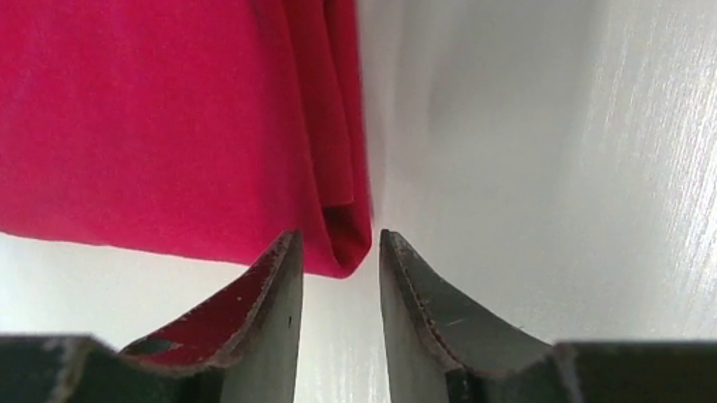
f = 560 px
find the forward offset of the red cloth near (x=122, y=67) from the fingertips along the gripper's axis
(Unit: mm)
In the gripper's forward direction, the gap from the tips to the red cloth near (x=122, y=67) measures 61 mm.
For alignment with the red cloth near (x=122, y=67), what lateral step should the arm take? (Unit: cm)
The left/right gap between the gripper fingers and the red cloth near (x=122, y=67) measures 7.3 cm left.
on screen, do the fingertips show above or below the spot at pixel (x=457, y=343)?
The fingertips appear above the spot at pixel (x=457, y=343) in the image.
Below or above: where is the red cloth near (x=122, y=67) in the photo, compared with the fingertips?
The red cloth near (x=122, y=67) appears above the fingertips in the photo.
